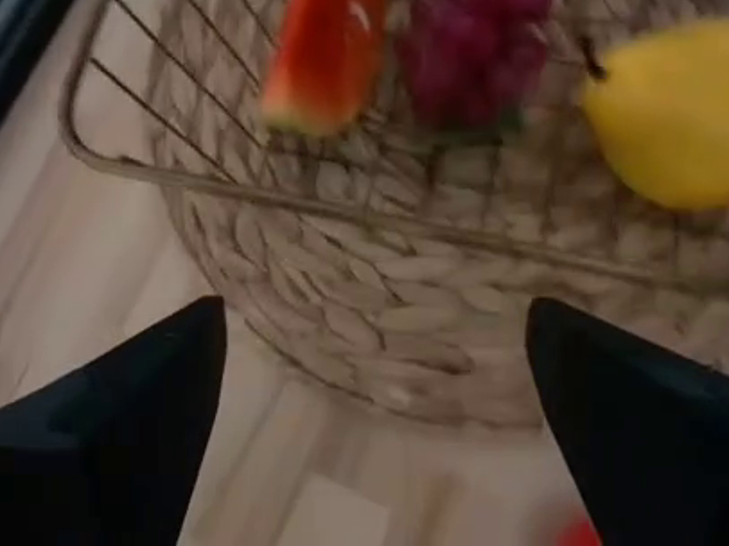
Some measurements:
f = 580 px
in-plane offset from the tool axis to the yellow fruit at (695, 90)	right 12 centimetres, up 3 centimetres
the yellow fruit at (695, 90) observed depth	21 centimetres
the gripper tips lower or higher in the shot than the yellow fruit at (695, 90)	lower
